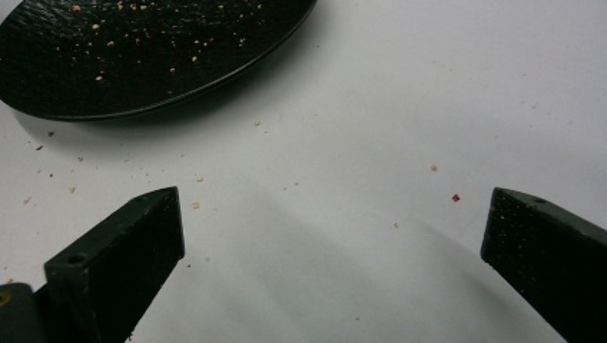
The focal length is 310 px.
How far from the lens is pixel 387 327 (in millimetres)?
100

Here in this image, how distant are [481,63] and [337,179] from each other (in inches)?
3.98

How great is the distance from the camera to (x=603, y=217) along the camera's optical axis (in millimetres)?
110

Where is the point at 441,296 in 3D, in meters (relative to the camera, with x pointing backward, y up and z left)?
(-0.103, -0.042, -0.046)

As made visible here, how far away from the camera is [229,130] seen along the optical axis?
0.157 m

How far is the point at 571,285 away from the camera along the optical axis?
0.207ft

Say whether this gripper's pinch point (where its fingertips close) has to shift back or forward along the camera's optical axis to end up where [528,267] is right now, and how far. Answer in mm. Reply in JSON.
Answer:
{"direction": "back", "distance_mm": 40}

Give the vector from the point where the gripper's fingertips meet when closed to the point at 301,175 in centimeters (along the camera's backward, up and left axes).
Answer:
(-2.4, 0.5, 0.9)

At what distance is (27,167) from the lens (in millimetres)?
159

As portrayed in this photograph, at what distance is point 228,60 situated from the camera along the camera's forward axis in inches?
6.21

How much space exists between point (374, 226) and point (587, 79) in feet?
0.415

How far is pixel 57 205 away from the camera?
14.4 centimetres

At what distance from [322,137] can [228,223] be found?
5.8 cm

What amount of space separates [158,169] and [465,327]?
0.141 m

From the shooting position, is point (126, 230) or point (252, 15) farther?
point (252, 15)

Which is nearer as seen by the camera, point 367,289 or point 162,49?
point 367,289

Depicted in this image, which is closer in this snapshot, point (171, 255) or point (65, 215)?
point (171, 255)

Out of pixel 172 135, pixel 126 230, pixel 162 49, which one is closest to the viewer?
pixel 126 230

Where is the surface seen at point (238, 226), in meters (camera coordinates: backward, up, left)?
(-0.127, -0.023, 0.026)

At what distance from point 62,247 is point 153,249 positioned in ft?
0.299

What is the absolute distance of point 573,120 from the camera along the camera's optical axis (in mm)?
134

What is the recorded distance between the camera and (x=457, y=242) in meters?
0.112

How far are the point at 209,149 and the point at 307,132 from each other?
48mm

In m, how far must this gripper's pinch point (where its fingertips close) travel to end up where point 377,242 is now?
0.028

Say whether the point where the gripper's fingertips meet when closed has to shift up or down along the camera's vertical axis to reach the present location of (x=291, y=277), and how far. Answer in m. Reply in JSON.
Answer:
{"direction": "down", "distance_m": 0.032}

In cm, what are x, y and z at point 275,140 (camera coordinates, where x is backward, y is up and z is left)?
(-14.9, 1.4, 1.3)

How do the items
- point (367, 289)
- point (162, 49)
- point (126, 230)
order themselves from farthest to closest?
1. point (162, 49)
2. point (367, 289)
3. point (126, 230)
